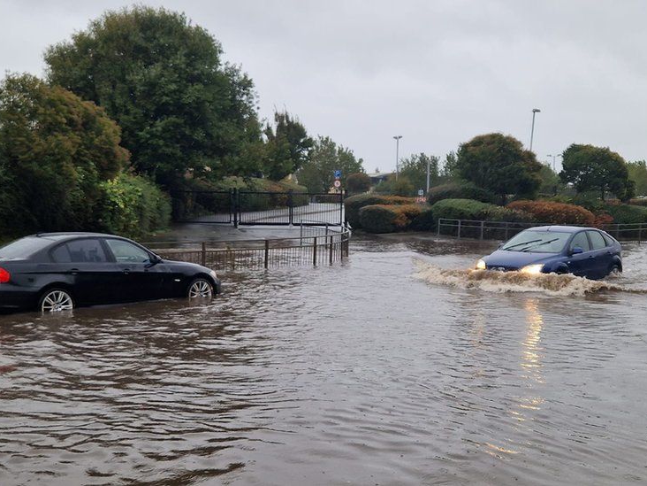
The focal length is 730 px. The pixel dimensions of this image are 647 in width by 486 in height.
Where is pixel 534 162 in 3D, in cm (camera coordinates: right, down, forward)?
(1198, -457, 4180)

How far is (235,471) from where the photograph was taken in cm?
502

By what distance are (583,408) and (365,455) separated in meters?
2.60

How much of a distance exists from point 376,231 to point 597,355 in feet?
93.7

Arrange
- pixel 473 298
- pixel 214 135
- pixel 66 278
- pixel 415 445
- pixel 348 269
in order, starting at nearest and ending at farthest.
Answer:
pixel 415 445
pixel 66 278
pixel 473 298
pixel 348 269
pixel 214 135

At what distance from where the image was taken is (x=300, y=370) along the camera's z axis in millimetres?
8255

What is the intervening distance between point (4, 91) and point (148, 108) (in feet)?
31.2

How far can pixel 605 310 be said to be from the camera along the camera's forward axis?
13766 millimetres

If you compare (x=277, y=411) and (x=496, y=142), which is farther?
(x=496, y=142)

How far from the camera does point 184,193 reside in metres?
34.1

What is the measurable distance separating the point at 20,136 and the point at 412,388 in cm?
1634

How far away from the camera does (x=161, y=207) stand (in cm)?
2953

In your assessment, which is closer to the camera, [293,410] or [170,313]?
[293,410]

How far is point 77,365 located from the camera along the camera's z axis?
27.1 ft

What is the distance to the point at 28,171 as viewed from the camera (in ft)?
68.3

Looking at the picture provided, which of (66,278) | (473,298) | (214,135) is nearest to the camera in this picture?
(66,278)

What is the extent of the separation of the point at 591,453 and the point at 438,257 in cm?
2022

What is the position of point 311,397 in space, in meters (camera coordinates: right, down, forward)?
(-0.12, 1.49, 7.09)

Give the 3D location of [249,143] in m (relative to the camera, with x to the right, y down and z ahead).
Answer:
(-3.77, -5.06, 37.32)

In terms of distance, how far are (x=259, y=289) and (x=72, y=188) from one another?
9.05 metres

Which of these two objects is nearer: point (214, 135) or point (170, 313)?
point (170, 313)

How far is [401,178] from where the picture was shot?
63825 mm

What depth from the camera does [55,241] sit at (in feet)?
37.8
